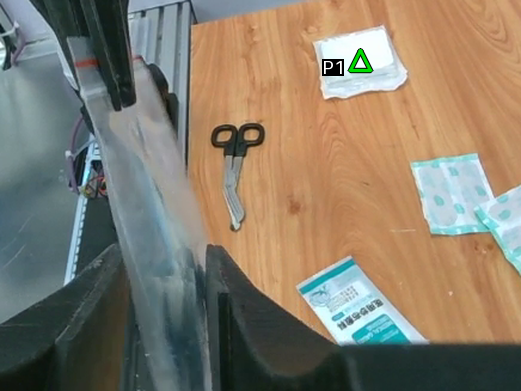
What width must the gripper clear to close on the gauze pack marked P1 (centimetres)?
8.9 centimeters
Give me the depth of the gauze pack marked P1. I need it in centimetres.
60.8 centimeters
